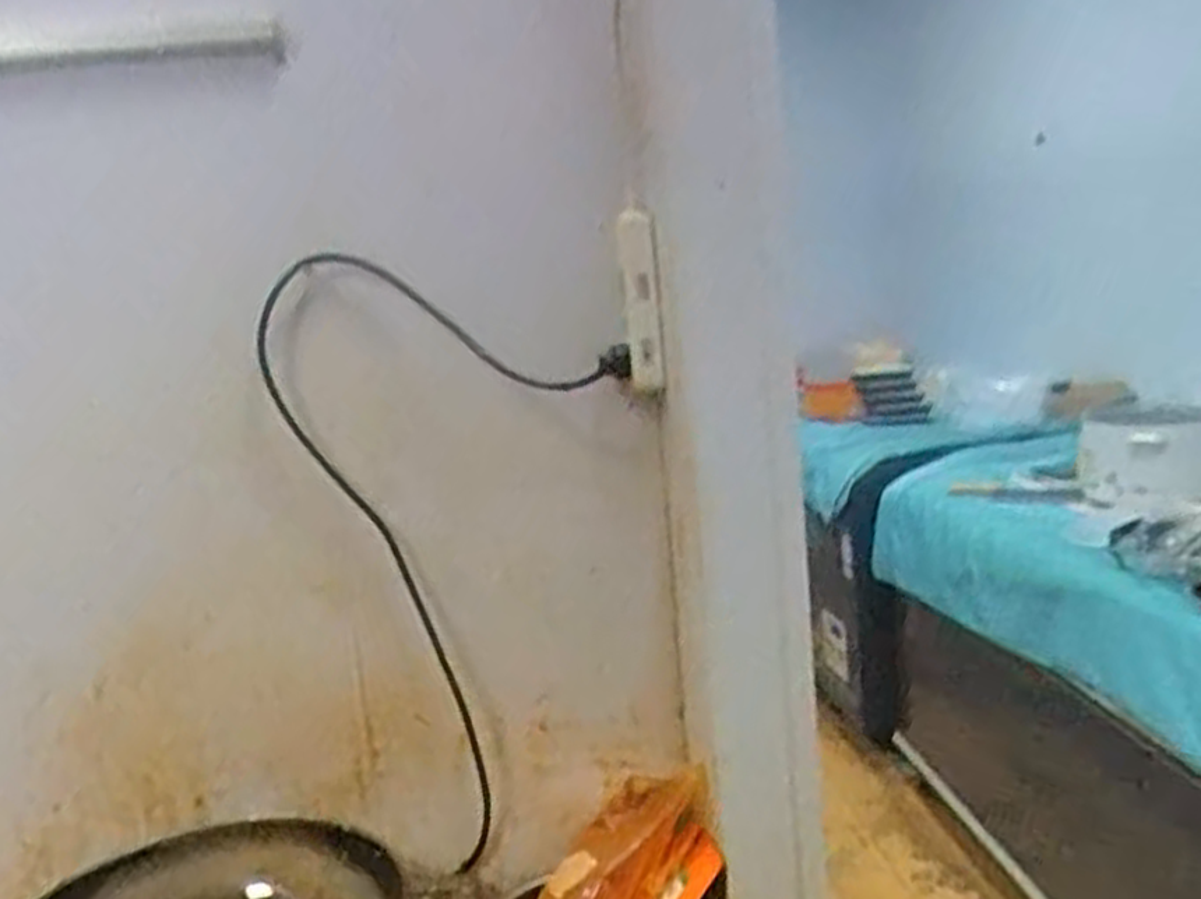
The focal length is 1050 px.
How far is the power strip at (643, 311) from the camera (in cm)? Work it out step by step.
Edge pixels: (632, 206), (647, 394)
True size ≈ 16.9 cm
Apparent size = √((647 - 632)² + (394 - 206)²) = 189 px
Depth = focal length · true size / apparent size = 1050 · 16.9 / 189 = 93.9 cm
